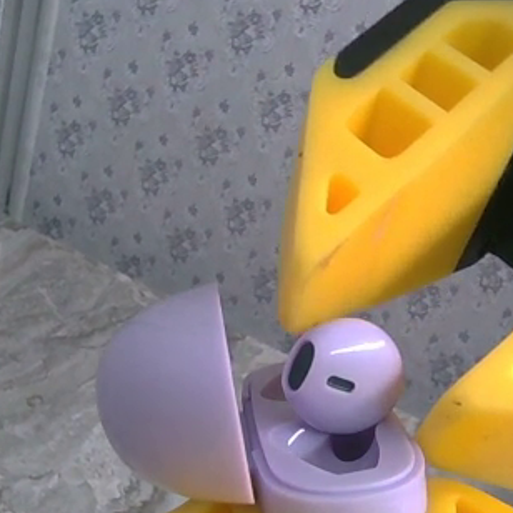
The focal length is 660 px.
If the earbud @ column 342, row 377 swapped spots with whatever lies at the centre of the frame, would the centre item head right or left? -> right
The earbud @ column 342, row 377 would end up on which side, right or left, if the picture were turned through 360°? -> right
